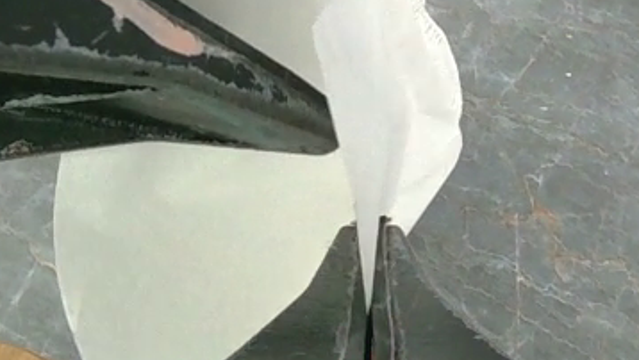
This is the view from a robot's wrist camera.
Operator: What's the range from the camera to the spot at (x=477, y=278)?
Robot: 40.6 centimetres.
Operator: What's the range from the camera to the spot at (x=525, y=282)?
Robot: 40.3 centimetres.
Operator: What's the range from the camera to the spot at (x=575, y=316)?
Robot: 39.6 centimetres.
